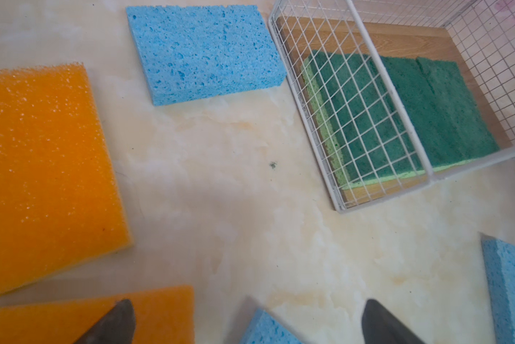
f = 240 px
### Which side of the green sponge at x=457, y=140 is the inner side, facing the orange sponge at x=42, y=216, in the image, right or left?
left

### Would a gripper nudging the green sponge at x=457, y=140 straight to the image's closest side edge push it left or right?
right

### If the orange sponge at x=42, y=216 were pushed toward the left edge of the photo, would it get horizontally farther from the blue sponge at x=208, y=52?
yes

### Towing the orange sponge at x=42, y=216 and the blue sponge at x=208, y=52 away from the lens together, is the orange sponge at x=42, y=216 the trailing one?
yes

